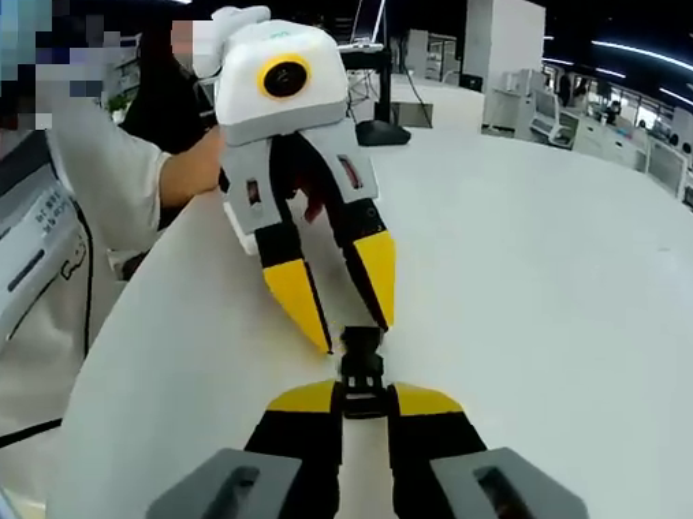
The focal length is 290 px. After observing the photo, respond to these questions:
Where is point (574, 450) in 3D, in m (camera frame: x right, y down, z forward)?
(0.116, 0.100, 0.088)

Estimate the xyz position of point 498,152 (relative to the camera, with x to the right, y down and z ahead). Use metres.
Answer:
(0.284, -0.206, 0.466)

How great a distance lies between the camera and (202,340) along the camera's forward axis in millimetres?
154

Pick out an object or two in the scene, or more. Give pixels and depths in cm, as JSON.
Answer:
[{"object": "white table", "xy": [588, 316], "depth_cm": 15.9}, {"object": "black plastic buckle", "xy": [361, 359], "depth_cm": 13.7}]

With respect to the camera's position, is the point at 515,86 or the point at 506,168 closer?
the point at 506,168

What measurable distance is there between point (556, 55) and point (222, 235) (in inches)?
253.77

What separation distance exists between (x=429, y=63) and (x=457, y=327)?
5978mm

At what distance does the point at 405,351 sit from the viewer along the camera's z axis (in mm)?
151

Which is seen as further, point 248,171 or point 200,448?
point 248,171

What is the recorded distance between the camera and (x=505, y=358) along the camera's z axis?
5.59 inches

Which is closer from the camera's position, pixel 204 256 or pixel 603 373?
pixel 603 373

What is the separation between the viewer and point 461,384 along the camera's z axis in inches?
5.19

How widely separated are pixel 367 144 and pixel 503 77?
180.35 inches

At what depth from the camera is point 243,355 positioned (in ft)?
0.48

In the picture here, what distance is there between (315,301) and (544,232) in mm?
250

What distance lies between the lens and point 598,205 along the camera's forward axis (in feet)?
1.04

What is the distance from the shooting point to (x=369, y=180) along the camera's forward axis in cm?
16.5

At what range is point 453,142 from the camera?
49.2cm
